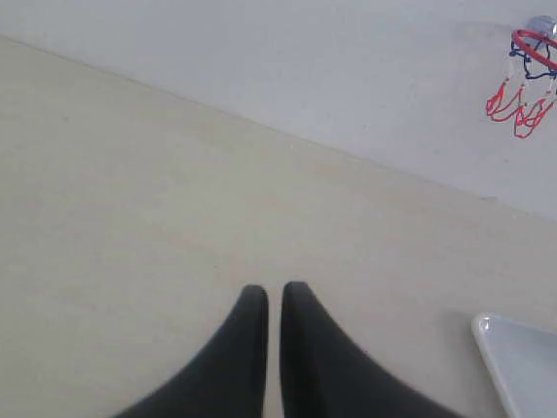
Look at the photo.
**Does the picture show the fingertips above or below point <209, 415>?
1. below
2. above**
2. above

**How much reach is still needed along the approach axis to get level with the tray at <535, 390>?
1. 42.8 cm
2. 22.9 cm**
2. 22.9 cm

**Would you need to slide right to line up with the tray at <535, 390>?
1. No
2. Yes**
2. Yes

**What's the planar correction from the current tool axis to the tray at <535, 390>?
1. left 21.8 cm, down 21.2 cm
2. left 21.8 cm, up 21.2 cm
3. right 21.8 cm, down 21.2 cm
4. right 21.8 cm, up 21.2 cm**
3. right 21.8 cm, down 21.2 cm

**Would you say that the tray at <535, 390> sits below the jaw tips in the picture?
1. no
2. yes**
2. yes

